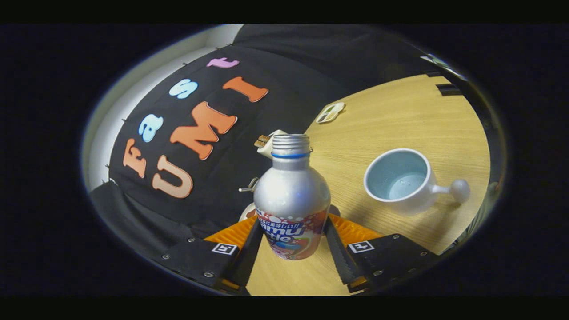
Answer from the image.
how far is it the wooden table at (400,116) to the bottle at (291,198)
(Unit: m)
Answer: about 0.275 m
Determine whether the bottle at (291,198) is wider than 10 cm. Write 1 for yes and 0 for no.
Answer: 0
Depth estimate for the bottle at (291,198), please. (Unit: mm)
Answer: about 93 mm
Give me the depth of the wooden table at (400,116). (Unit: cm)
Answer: about 20.0 cm
